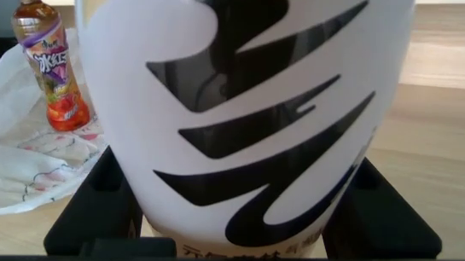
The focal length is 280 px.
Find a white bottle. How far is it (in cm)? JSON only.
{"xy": [248, 110], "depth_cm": 5.2}
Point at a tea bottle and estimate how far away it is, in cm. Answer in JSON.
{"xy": [48, 61], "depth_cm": 40.0}
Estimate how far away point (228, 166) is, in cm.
5.9
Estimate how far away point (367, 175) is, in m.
0.09
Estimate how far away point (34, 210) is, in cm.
31.8
